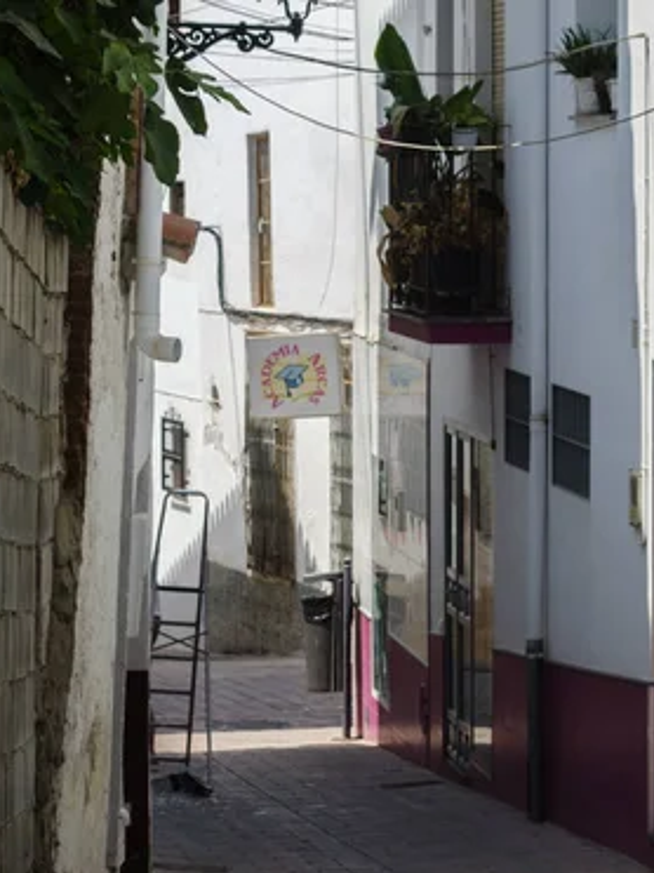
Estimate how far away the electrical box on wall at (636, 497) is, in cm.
1628.9
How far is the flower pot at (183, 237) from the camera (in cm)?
1657.8
